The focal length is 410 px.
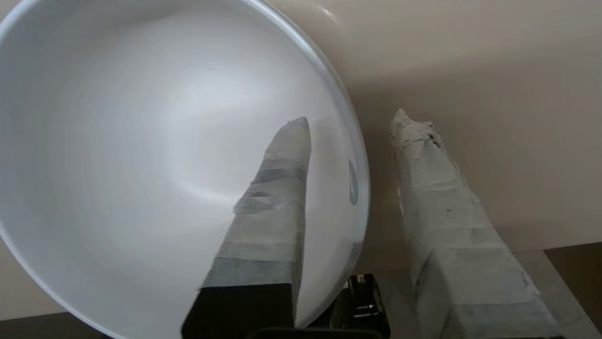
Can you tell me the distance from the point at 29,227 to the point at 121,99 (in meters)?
0.051

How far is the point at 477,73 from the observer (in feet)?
0.477

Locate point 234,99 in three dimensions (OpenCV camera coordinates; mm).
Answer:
(-25, -27, 156)

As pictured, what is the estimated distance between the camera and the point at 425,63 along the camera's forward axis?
0.484ft

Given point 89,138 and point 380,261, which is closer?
point 89,138

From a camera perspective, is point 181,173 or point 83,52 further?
point 181,173

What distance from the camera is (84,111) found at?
142 millimetres

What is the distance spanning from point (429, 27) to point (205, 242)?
11.7 cm

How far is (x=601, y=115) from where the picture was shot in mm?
142

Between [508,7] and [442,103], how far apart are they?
0.131 feet

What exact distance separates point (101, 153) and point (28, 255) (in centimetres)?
4.0

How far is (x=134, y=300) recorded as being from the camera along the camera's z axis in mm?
142

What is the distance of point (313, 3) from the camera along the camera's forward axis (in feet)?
0.485

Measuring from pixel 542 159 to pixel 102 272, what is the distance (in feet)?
0.544

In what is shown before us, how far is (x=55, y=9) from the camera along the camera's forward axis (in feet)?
0.373

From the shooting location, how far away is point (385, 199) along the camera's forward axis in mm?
169

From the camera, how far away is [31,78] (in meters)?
0.125

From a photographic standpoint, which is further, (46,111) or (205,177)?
(205,177)

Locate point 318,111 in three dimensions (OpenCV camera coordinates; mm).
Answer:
(7, -21, 145)

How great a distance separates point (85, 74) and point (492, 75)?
143mm

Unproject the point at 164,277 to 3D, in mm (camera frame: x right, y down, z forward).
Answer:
(-49, 39, 150)
